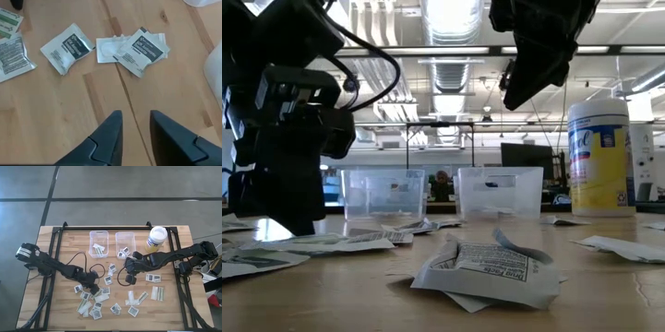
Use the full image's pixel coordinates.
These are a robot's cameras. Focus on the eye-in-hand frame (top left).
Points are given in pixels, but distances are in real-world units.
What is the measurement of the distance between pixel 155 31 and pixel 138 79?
0.071 metres

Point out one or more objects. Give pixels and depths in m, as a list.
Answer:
- fresh packet (66, 48): 0.271 m

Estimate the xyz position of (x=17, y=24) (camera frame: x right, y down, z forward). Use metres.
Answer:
(-0.123, -0.077, 0.281)

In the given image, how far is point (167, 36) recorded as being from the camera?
10.80 inches

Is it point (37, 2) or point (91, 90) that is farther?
point (37, 2)

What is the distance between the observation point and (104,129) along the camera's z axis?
82mm

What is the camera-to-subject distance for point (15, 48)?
27.3 centimetres

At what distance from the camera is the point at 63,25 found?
0.281 meters

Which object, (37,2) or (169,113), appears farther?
(37,2)

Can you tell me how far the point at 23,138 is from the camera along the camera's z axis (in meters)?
0.247

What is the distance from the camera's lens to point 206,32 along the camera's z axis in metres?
0.275

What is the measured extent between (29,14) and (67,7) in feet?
0.168

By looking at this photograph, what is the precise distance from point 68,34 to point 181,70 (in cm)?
15.3

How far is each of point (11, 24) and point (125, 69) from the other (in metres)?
0.162

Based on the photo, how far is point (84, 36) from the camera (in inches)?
10.76

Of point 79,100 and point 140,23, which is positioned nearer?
point 79,100

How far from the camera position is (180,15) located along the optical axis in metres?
0.282

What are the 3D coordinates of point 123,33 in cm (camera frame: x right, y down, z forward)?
(1.6, -6.5, 27.6)
